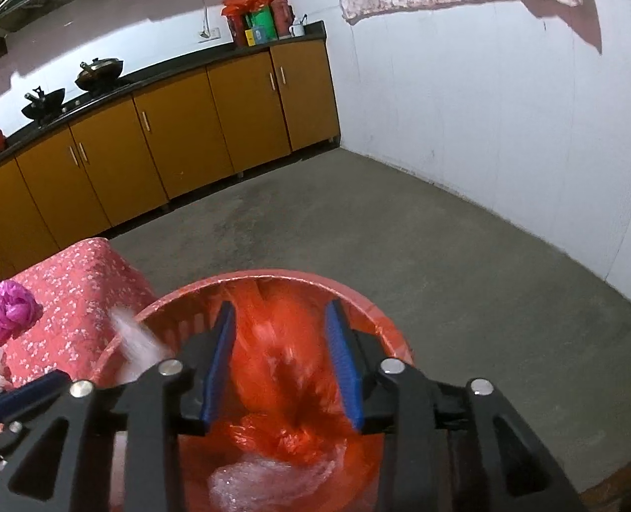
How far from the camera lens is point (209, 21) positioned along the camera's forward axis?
1552mm

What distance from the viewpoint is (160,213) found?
1.624 m

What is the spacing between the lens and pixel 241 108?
1521mm

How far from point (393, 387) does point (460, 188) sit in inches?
54.78

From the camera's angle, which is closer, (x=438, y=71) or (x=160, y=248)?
(x=438, y=71)

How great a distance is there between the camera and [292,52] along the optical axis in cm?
147.4

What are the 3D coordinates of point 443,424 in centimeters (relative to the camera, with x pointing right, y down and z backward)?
(3.7, 4.8, -7.2)

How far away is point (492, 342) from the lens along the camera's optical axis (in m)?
0.713

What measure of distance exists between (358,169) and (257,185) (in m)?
0.584

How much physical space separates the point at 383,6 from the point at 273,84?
30.38 inches

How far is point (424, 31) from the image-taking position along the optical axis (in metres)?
0.959

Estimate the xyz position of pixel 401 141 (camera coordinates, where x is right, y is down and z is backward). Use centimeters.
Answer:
(45.8, -58.2, -146.4)

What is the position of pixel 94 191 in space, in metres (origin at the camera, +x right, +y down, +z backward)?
(-1.182, -0.338, -1.310)

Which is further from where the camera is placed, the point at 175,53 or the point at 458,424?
the point at 175,53

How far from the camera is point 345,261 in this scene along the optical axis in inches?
42.73

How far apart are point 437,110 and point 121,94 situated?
4.987 feet

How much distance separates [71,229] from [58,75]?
1.083 meters

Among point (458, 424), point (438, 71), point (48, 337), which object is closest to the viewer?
point (458, 424)

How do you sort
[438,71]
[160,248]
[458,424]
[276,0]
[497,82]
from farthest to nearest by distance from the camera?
[276,0]
[160,248]
[438,71]
[497,82]
[458,424]

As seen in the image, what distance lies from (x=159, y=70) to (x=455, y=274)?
2066mm

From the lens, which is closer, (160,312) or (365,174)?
(160,312)

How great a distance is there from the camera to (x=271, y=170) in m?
1.844

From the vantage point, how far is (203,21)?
5.040 ft
